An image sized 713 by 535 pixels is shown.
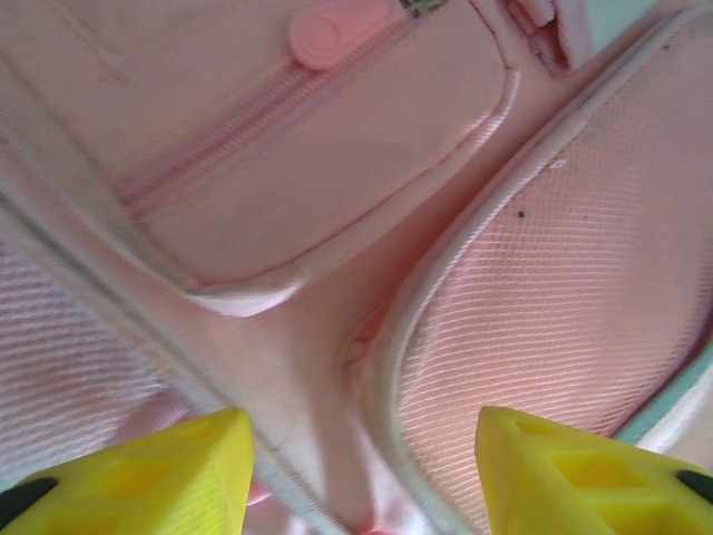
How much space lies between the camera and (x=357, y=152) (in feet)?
0.341

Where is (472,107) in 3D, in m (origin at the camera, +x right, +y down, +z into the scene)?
(0.030, -0.041, 0.113)

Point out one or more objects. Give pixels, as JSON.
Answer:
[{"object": "mesh panel", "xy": [557, 302]}]

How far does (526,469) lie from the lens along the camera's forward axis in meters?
0.067

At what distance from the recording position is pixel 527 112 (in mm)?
131

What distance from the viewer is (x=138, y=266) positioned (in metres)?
0.090

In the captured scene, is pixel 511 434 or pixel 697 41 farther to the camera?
pixel 697 41

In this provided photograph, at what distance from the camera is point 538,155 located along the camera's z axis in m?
0.124

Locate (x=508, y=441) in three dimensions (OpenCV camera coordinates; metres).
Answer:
(0.026, 0.030, 0.075)

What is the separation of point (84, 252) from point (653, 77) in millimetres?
179

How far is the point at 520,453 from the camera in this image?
70 millimetres

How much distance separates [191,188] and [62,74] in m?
0.032

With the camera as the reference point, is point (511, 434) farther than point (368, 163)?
No

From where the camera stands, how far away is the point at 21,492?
0.061 meters

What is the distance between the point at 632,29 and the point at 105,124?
16.3 centimetres

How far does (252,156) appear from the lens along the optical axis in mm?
98

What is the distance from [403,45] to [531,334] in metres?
0.087

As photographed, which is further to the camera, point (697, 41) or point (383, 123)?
point (697, 41)
